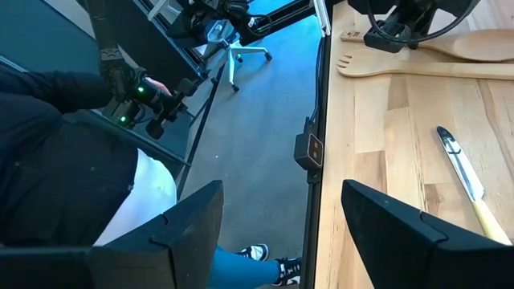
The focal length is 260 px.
Annotating this image, I draw a line starting at the pale wooden spoon at pixel (484,45) and ending at the gripper. Does it head left or right?
=> left
Which side of the photo is the pale wooden spoon at pixel (484,45) not on, left or right?
=> left
If you crop this photo a little at a time from the top edge, which of the pale wooden spoon at pixel (484,45) or the pale wooden utensil handle at pixel (493,229) gets cut off first?
=> the pale wooden spoon
If the camera image were accidentally flipped horizontally once, which side of the gripper would the pale wooden utensil handle at pixel (493,229) be on, right or left?
=> left
Suppose the picture is shown in a mirror. Does the pale wooden utensil handle at pixel (493,229) then appear on the left?
=> yes
